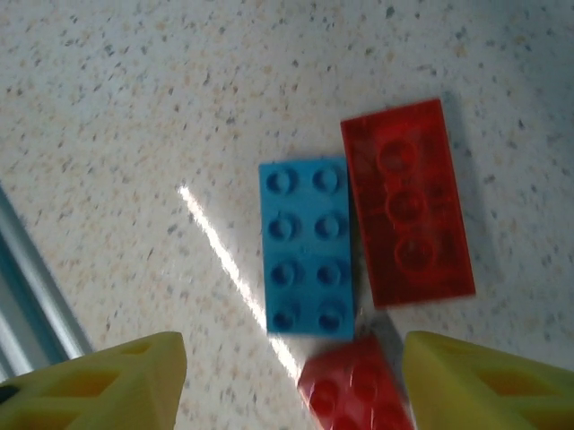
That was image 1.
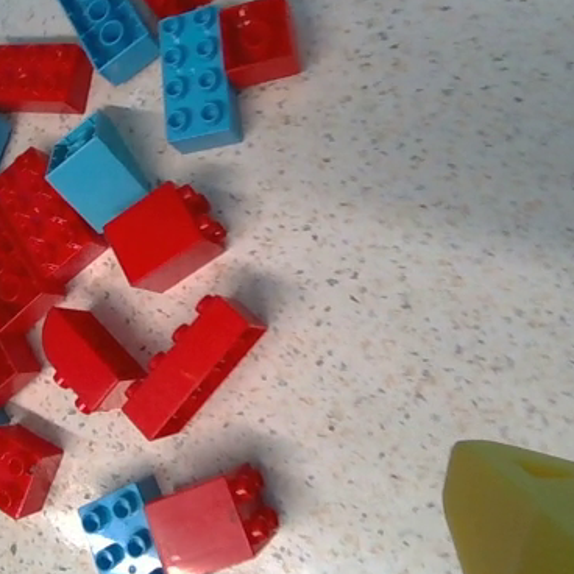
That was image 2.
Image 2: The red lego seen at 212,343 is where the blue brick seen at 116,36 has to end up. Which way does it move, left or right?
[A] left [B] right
B
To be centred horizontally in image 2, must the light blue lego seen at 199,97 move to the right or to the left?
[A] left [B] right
B
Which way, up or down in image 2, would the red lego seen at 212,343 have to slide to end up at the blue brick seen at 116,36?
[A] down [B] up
B
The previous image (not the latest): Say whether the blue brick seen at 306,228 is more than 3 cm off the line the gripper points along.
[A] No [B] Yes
A
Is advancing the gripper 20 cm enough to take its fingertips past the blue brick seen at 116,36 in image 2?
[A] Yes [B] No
B
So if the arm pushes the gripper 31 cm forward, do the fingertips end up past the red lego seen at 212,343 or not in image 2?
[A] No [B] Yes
B
